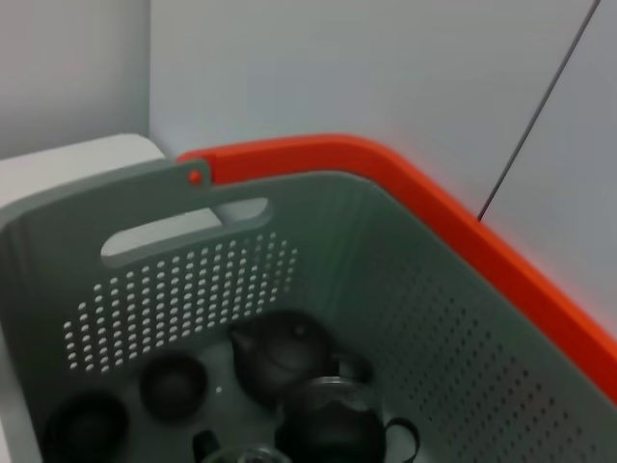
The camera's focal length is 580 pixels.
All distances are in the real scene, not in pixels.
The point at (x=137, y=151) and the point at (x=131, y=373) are 30 cm apart.
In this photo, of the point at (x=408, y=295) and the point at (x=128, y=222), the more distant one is the point at (x=408, y=295).
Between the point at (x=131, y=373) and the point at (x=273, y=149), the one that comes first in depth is the point at (x=273, y=149).
